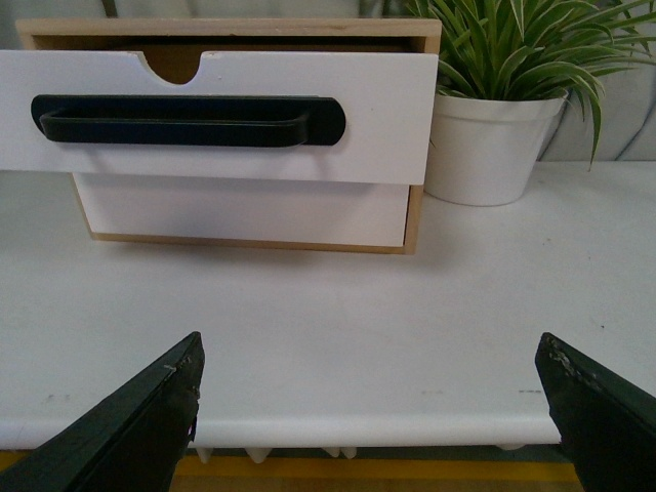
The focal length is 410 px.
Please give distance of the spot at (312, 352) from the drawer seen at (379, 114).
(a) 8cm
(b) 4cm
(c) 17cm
c
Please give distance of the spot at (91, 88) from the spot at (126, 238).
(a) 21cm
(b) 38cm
a
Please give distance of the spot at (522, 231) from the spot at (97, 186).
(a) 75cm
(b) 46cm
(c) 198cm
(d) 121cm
b
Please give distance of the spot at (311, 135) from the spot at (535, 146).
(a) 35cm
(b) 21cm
a
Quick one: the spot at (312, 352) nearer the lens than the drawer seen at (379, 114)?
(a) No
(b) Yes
a
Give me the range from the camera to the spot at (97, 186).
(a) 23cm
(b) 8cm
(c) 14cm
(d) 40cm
d
